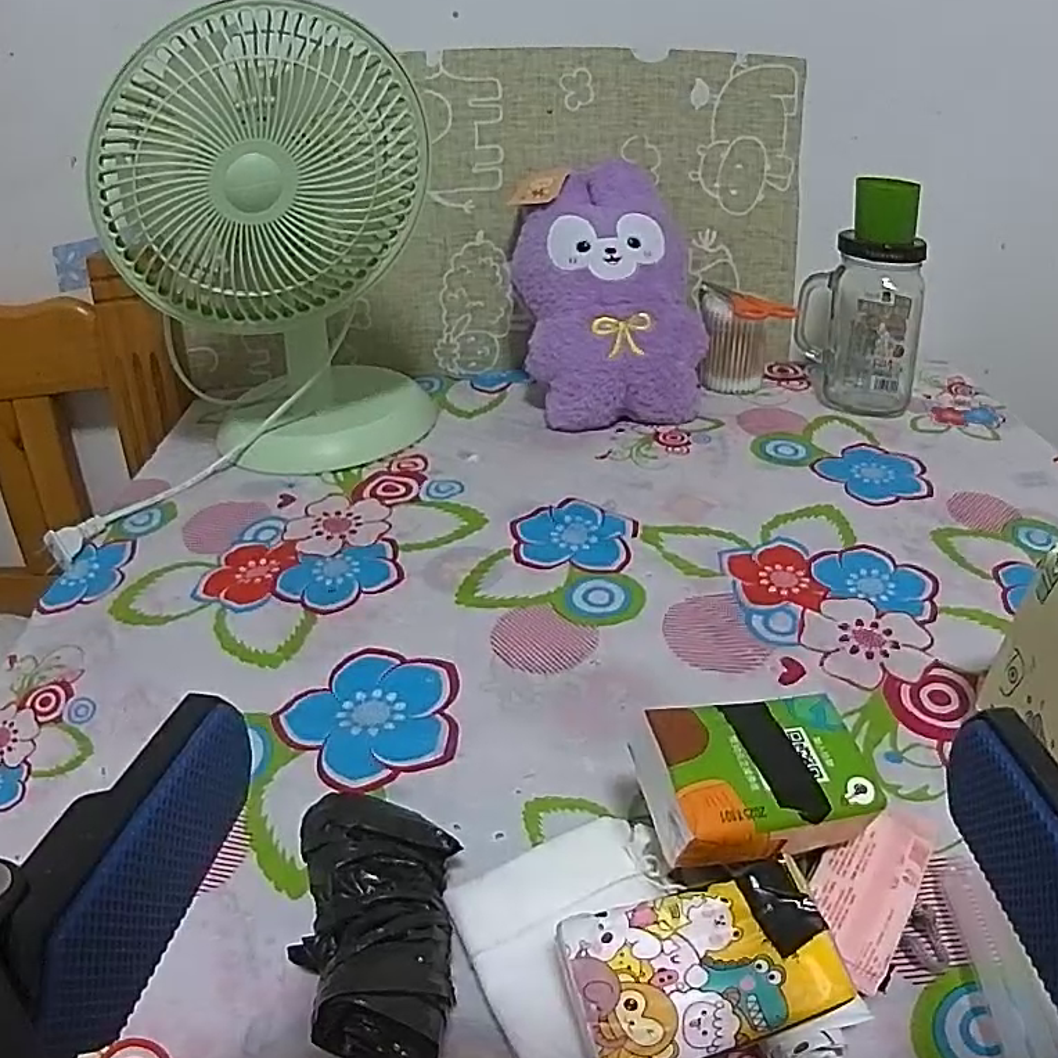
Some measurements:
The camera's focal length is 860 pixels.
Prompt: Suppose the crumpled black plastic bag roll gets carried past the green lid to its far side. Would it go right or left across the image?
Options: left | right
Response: right

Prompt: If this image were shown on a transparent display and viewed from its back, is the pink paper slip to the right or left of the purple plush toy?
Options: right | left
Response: left

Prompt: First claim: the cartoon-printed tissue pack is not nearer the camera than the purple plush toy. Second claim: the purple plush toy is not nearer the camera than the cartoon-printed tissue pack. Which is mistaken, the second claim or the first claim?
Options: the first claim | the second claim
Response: the first claim

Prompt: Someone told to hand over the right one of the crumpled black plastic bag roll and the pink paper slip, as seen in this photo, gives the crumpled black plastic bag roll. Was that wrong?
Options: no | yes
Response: yes

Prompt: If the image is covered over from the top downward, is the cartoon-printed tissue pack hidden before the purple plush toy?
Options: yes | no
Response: no

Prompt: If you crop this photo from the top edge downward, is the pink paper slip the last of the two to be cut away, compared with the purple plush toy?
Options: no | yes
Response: yes

